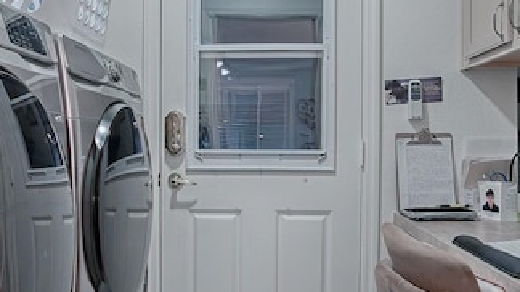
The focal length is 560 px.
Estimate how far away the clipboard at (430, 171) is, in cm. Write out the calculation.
Edge pixels: (424, 130), (424, 209)
Real size ≈ 32.2 cm
Size in pixels = 209 - 130 = 79 px
Depth = focal length * real size / size in pixels = 560 * 32.2 / 79 = 228.3 cm
